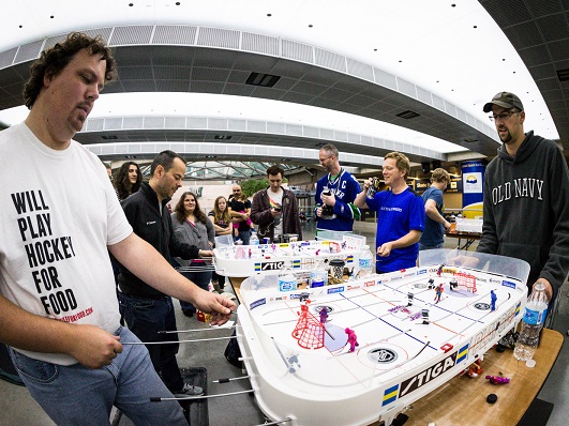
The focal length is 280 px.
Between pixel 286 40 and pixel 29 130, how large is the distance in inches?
208

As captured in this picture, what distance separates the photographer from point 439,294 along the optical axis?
1364mm

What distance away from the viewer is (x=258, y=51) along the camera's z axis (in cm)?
497

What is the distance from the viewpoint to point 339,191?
10.2 ft

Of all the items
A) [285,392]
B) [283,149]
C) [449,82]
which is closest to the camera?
[285,392]

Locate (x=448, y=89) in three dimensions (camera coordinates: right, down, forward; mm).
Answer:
(4115, -3100, 6989)

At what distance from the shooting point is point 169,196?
6.70ft

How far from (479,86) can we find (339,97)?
3284 millimetres

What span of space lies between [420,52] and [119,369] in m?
6.52

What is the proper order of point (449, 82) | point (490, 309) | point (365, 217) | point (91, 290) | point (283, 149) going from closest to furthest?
point (91, 290) < point (490, 309) < point (449, 82) < point (283, 149) < point (365, 217)

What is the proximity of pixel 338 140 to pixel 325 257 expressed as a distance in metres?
9.66

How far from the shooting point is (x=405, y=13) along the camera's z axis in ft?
13.8

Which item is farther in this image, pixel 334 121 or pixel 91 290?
pixel 334 121

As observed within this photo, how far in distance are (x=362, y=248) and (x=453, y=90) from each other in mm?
6695

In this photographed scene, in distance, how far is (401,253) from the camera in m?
2.18

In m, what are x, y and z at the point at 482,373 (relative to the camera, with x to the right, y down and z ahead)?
(0.76, 0.61, 1.06)

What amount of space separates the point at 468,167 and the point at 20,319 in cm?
1663

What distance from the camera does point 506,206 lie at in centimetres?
176

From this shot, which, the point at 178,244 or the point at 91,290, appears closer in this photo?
the point at 91,290

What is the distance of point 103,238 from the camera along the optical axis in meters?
1.02

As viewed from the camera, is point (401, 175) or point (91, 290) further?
point (401, 175)

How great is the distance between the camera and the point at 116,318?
3.32 ft

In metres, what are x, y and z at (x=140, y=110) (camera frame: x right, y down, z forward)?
(-4.36, -3.12, 8.67)
